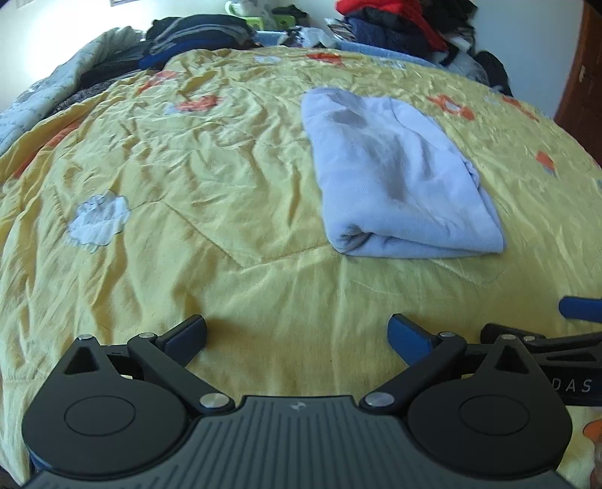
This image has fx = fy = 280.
Q1. the yellow quilt at [187, 187] or the surface at [443, 64] nearer to camera
A1. The yellow quilt at [187, 187], I think.

Q2. Does the surface at [125, 323] appear deeper in the image than the surface at [87, 204]?
A2. No

Q3. Give me the range from the camera to the folded pale blue garment at [395, 176].
A3. Somewhere near 19.0 centimetres.

Q4. For this photo, is the surface at [367, 124] or the surface at [326, 65] closer to the camera?
A4. the surface at [367, 124]

